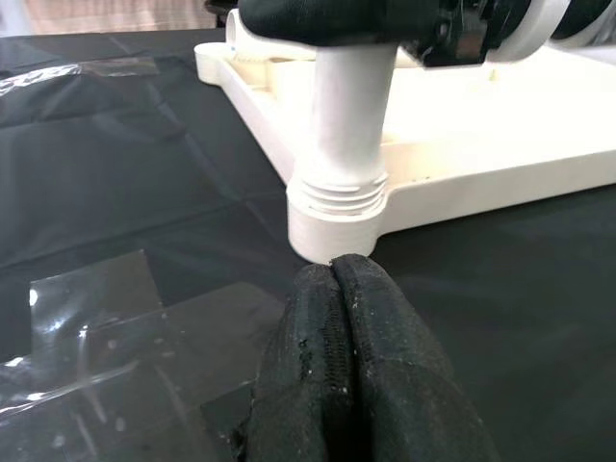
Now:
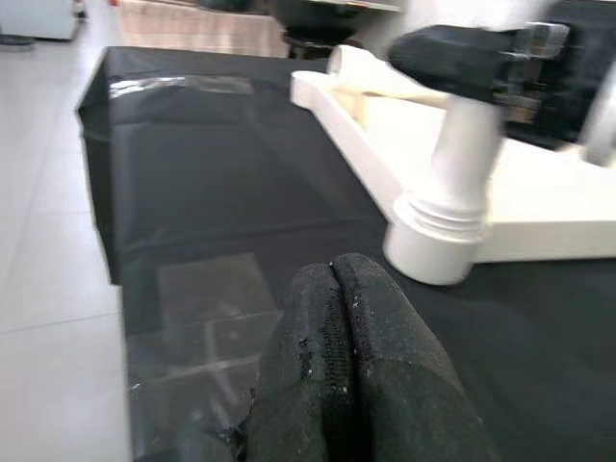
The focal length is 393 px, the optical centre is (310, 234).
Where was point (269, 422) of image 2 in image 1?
on the gripper
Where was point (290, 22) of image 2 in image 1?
out of view
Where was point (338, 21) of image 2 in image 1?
out of view
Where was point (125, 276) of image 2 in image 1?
out of view
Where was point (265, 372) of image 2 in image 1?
on the gripper
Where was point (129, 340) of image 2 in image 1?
out of view
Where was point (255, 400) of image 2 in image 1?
on the gripper
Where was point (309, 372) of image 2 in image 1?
on the gripper
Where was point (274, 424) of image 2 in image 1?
on the gripper
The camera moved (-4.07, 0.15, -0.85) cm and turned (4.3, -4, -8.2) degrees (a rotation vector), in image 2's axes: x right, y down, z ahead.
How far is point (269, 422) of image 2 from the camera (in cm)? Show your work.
In image 1: it moves with the camera, so can't triangulate
Estimated depth ≈ 5.8 cm
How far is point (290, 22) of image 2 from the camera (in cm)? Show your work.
In image 1: out of view, so can't triangulate
Estimated depth ≈ 78.4 cm
